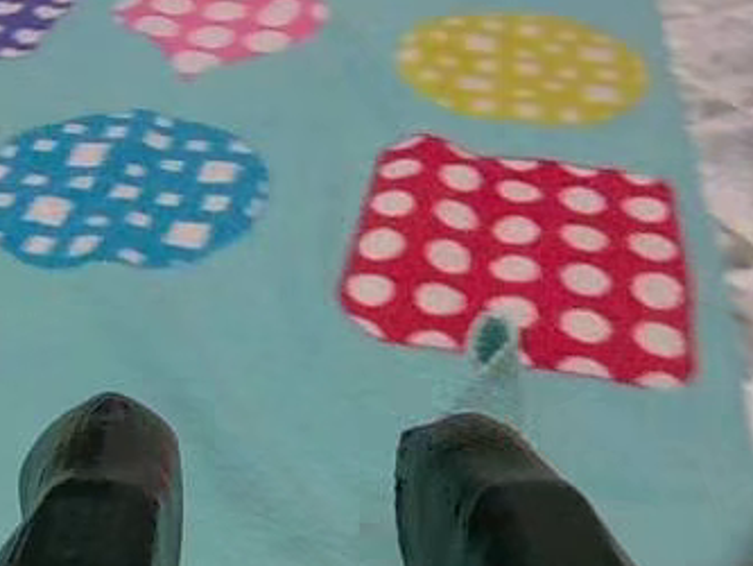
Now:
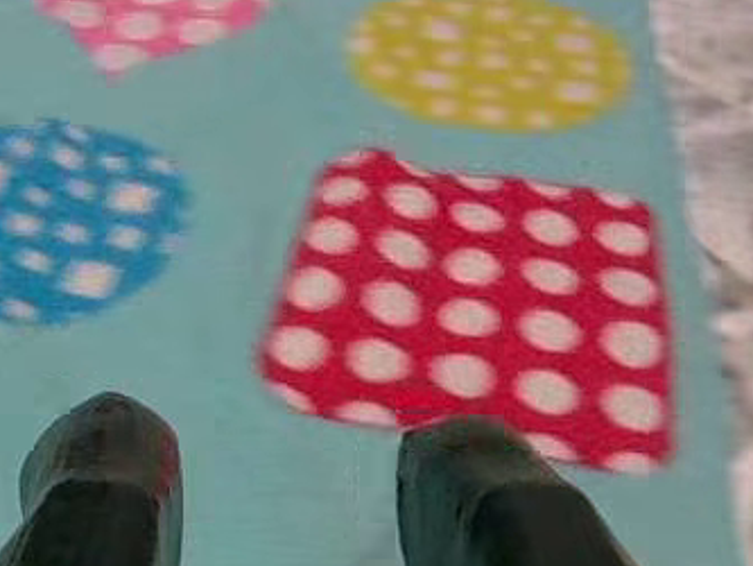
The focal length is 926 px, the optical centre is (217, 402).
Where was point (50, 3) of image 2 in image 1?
[131, 18]
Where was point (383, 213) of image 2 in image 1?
[437, 187]
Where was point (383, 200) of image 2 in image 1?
[436, 177]
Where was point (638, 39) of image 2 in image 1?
[654, 53]
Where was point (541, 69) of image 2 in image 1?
[569, 75]
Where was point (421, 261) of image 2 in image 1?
[472, 225]
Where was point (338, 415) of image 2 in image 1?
[407, 340]
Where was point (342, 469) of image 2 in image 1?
[413, 380]
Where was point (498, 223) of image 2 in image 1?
[537, 196]
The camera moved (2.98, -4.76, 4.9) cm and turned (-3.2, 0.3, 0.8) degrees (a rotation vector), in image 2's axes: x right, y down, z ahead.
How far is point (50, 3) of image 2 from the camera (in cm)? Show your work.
Same point in image 1: (131, 18)
Lens distortion: small
Corrected for the turn = (131, 18) rotated by (3.2, -0.3, -0.8) degrees = (118, -43)
Shift in x = 118 − 50 = 68 px
Pixels from centre = 118 − 217 = -99 px
Depth = (focal length × move right − pixels from centre × move ahead) ÷ shift = (926 × 2.98 − (-99) × 4.9) ÷ 68 = (2759.48 − (-485.1)) ÷ 68 = 3244.58 ÷ 68 = 47.7 cm
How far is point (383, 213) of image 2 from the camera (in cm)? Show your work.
Same point in image 1: (437, 187)
Lens distortion: small
Corrected for the turn = (437, 187) rotated by (3.2, -0.3, -0.8) degrees = (432, 129)
Shift in y = 129 − 213 = -84 px
Pixels from centre = 129 − 402 = -273 px
Depth = (focal length × move down − pixels from centre × move ahead) ÷ shift = (926 × (-4.76) − (-273) × 4.9) ÷ (-84) = (-4407.76 − (-1337.7)) ÷ (-84) = -3070.06 ÷ (-84) = 36.5 cm
